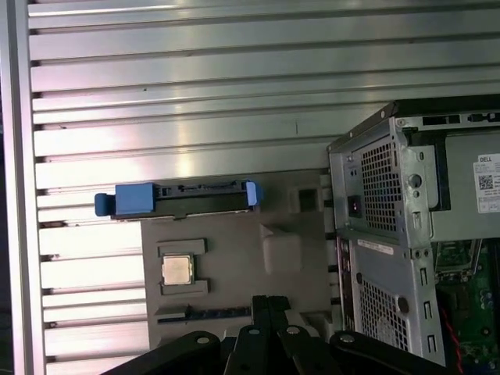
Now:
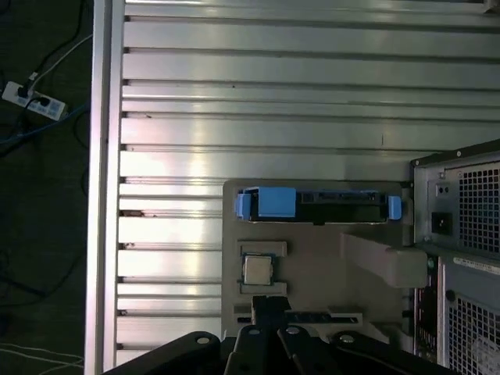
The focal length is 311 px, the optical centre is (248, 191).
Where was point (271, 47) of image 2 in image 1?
[178, 47]
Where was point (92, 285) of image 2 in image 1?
[17, 300]
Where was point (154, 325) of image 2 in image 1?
[83, 334]
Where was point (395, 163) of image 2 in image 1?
[315, 151]
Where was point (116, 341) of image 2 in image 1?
[46, 354]
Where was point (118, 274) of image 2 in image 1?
[42, 286]
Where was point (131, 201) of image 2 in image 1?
[51, 213]
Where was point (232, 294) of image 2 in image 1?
[155, 296]
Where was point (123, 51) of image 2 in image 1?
[30, 64]
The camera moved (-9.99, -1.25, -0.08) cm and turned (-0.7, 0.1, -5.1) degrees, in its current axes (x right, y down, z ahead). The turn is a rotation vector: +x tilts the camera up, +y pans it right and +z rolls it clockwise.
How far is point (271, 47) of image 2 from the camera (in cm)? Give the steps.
Same point in image 1: (178, 47)
Lens distortion: small
Without the rotation = (178, 47) rotated by (0.7, -0.1, 5.1) degrees = (190, 37)
Shift in x = 190 − 271 = -81 px
Pixels from centre = 190 − 248 = -58 px
Depth = (focal length × move right − pixels from centre × move ahead) / shift = (311 × (-9.99) − (-58) × (-0.08)) / (-81) = (-3106.89 − 4.64) / (-81) = -3111.53 / (-81) = 38.4 cm
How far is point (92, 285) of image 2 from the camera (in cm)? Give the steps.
Same point in image 1: (17, 300)
Lens distortion: small
Without the rotation = (17, 300) rotated by (0.7, -0.1, 5.1) degrees = (8, 275)
Shift in x = 8 − 92 = -84 px
Pixels from centre = 8 − 248 = -240 px
Depth = (focal length × move right − pixels from centre × move ahead) / shift = (311 × (-9.99) − (-240) × (-0.08)) / (-84) = (-3106.89 − 19.2) / (-84) = -3126.09 / (-84) = 37.2 cm
